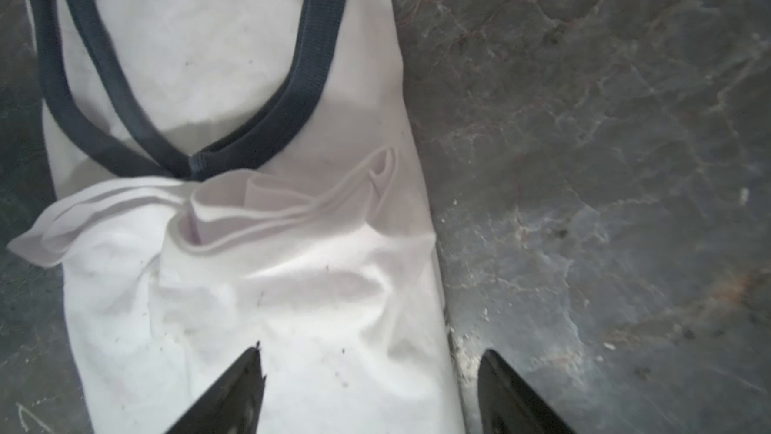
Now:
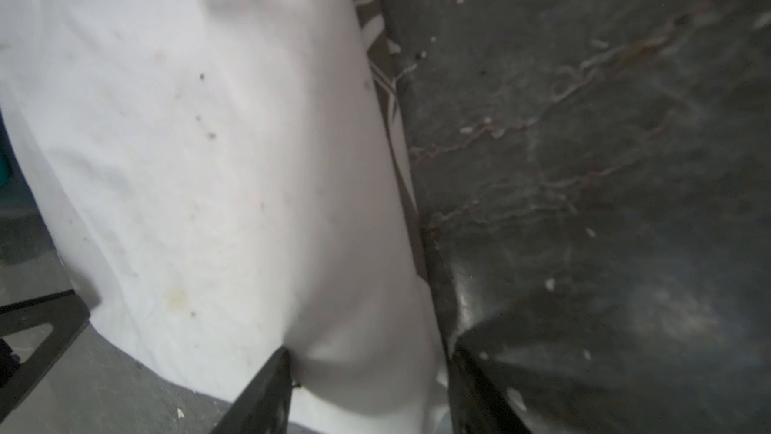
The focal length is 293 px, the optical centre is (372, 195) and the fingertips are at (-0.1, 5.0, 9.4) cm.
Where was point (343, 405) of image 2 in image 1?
out of view
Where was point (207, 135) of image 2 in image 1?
[341, 384]
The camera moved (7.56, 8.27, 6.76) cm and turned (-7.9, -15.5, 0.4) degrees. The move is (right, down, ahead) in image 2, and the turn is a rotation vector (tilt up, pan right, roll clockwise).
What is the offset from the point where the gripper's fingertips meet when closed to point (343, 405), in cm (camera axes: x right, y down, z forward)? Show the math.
Same point in image 1: out of view, so can't triangulate
Estimated depth: about 9.0 cm
Right of the camera: about -0.9 cm
Down from the camera: about 6.1 cm
Offset = (right, down, depth) - fingertips = (-0.9, 6.1, 9.0) - (-0.1, 5.0, 9.4) = (-0.8, 1.1, -0.4) cm
Between the fingers? yes
